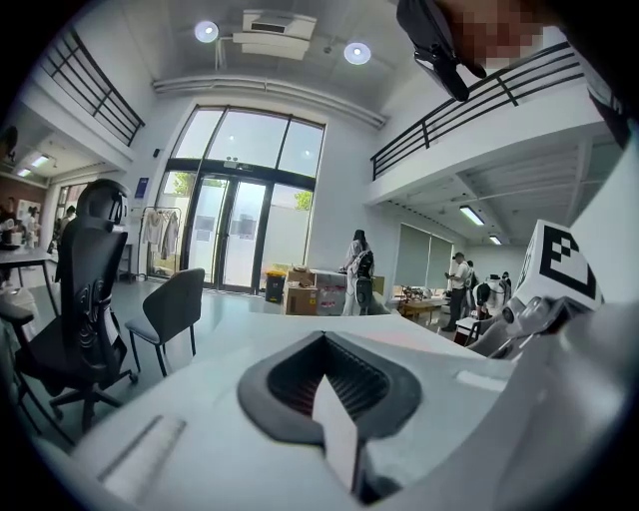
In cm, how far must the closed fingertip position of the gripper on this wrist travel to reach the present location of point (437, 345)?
46.5

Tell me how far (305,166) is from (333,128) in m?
1.26

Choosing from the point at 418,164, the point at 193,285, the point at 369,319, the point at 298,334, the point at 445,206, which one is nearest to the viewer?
the point at 298,334

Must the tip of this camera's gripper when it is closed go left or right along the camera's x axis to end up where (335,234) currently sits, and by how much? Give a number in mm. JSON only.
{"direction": "right", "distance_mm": 282}

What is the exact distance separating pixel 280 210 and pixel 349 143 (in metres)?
2.34

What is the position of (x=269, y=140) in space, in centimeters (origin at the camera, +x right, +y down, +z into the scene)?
(-117.8, -265.7, 277.8)

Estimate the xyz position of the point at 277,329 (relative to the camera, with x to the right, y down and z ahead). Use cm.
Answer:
(-12.4, 19.7, 38.8)

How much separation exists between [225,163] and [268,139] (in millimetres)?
1095

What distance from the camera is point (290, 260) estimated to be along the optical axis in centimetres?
303.6

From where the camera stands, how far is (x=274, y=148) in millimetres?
2821

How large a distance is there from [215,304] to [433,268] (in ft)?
18.81

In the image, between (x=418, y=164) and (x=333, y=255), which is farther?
(x=333, y=255)

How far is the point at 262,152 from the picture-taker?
275.6 centimetres

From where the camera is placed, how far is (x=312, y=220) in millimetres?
2921

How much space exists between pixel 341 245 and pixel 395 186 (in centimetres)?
151.9

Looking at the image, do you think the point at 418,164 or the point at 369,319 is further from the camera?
the point at 418,164

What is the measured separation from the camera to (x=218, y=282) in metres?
2.61

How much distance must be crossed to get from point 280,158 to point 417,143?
8.977 ft

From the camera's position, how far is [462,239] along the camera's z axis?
462.6cm

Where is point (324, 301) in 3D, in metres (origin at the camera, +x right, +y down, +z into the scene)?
(0.052, 0.706, 2.418)

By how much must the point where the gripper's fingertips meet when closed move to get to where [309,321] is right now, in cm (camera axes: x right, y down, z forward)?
(-5.0, 15.3, 36.2)

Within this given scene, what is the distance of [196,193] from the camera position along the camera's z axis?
239.7cm

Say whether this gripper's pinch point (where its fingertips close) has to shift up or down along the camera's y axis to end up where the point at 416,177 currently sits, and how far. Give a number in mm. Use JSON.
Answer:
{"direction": "up", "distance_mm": 1290}

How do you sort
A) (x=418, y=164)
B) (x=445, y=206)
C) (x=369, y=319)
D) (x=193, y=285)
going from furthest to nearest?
1. (x=445, y=206)
2. (x=418, y=164)
3. (x=193, y=285)
4. (x=369, y=319)

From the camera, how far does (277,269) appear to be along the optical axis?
9.710ft

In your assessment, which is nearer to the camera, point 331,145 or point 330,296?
point 330,296

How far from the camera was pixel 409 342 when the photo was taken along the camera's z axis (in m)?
0.38
